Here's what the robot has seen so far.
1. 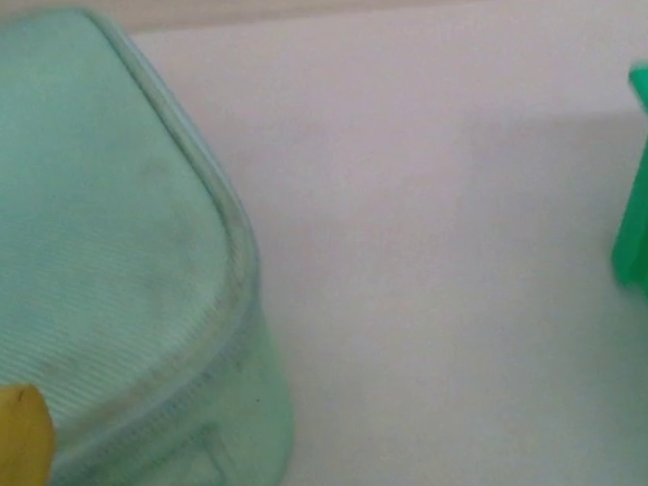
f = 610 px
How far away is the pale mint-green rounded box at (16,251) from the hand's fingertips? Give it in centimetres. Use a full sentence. The distance from the fingertips to the pale mint-green rounded box at (16,251) is 11.9 cm.
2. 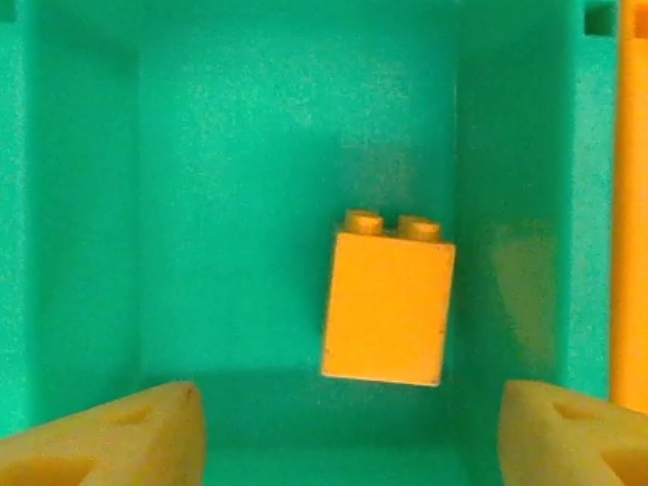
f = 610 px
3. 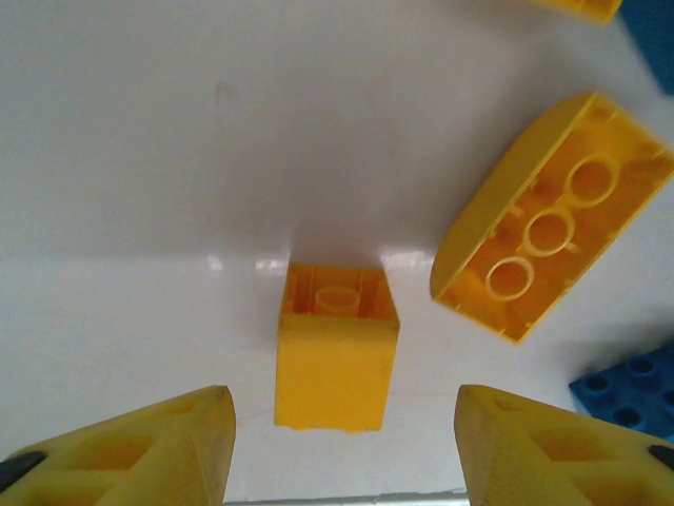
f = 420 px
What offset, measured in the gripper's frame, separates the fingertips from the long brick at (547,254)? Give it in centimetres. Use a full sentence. The three-part move needed to put the fingertips on the long brick at (547,254) is 5.5 cm to the right, 2.4 cm up and 3.0 cm forward.
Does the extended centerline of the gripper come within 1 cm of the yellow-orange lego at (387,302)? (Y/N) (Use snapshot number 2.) N
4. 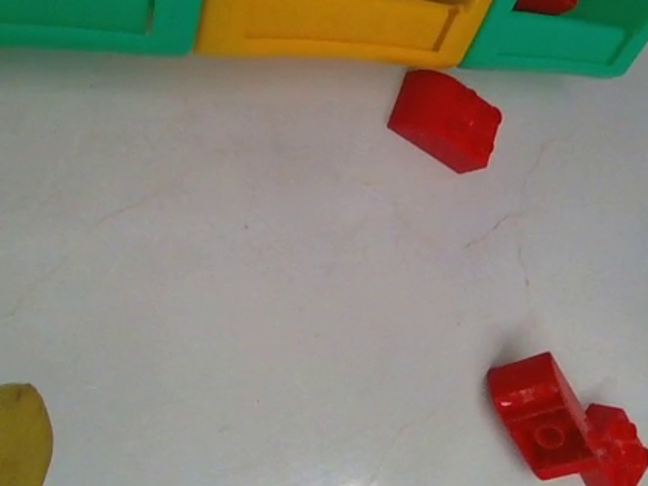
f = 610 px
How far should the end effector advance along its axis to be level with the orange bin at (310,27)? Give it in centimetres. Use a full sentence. Counting only the direction the gripper points, the orange bin at (310,27) is ahead of the jaw tips by 15.8 cm.
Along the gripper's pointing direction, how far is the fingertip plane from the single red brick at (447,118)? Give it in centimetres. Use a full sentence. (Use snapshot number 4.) The remaining forward travel before the fingers are even with the single red brick at (447,118) is 19.5 cm.
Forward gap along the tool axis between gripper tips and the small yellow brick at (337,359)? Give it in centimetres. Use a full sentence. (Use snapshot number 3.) Counting only the direction the gripper points, the small yellow brick at (337,359) is ahead of the jaw tips by 1.8 cm.
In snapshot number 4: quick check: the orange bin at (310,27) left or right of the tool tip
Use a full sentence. The lateral correction needed for the orange bin at (310,27) is to the left.
